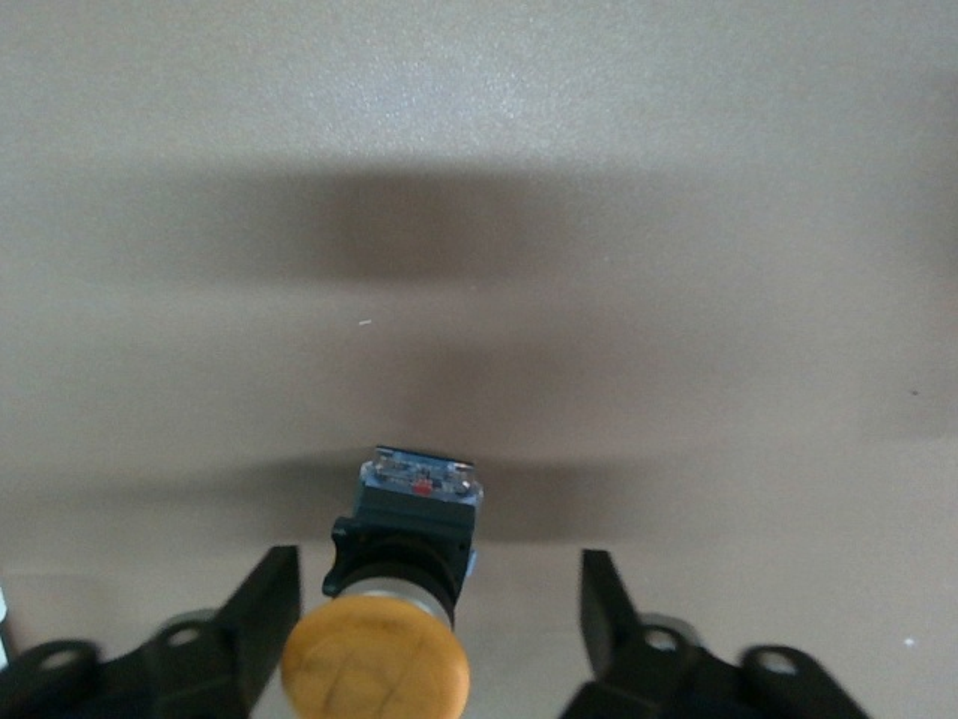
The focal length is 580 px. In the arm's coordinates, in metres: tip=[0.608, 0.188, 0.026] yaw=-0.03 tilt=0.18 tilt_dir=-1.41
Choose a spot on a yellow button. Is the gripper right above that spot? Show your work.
Yellow button: pixel (377, 668)
Spot straight below the gripper: (444, 572)
Offset right in the image ≈ -0.012 m
Offset up in the image ≈ 0.014 m (measured parallel to the ground, though from here the point appears below the landing spot)
Image right, in the arm's axes = (cos(yaw), sin(yaw)) = (cos(-0.03), sin(-0.03)) = (1.000, -0.030)
Image up, in the arm's axes = (-sin(yaw), cos(yaw)) = (0.030, 1.000)
Move = offset right × image right + offset up × image up = -0.012 × (1.000, -0.030) + 0.014 × (0.030, 1.000) = (-0.012, 0.014) m
New position = tip + move = (0.608, 0.188) + (-0.012, 0.014) = (0.596, 0.202) m
Distance to move = √((-0.012)² + 0.014²) = 0.018 m
Lined up (within 0.02 m)? 0.018 < 0.02, so yes
